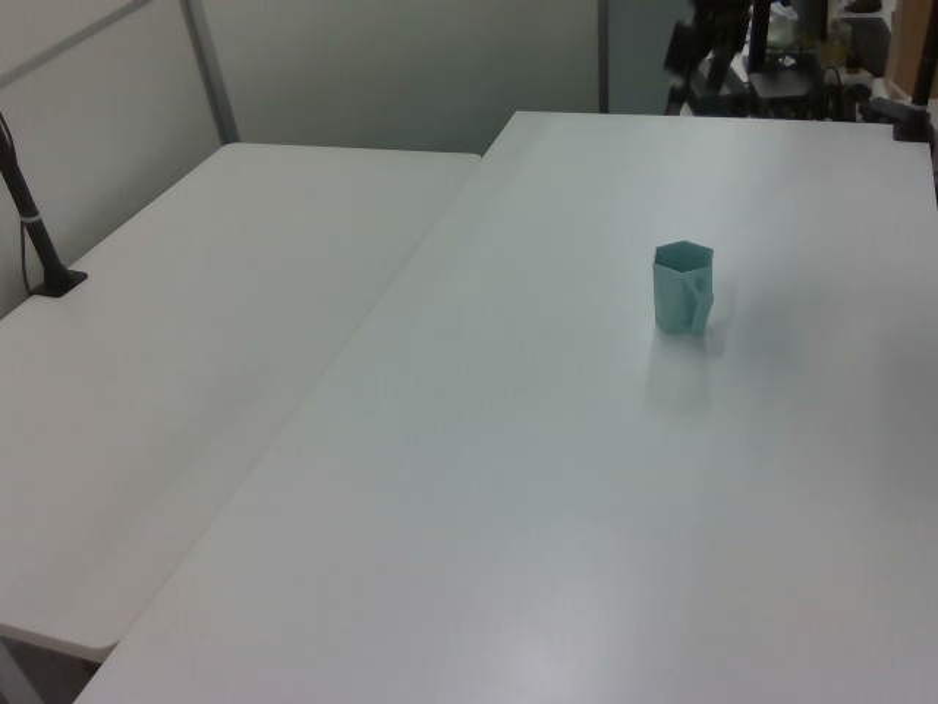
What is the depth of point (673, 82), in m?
1.102
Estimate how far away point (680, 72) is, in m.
1.070
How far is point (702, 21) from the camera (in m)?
1.065
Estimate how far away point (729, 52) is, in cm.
112.9
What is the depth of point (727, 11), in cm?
105.0
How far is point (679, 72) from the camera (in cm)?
107.1
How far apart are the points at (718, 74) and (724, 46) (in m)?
0.041
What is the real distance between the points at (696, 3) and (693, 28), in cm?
4.2
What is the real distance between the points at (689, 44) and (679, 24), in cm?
2.7
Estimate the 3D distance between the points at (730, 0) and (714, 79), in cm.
13.8
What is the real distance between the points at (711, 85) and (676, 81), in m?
0.100
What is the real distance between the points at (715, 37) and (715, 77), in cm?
9.6
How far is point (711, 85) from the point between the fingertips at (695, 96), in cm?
4.3
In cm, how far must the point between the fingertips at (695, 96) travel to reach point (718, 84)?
4.4
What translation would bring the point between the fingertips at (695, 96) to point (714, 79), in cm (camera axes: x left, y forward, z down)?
-3.0, 1.9, -2.7
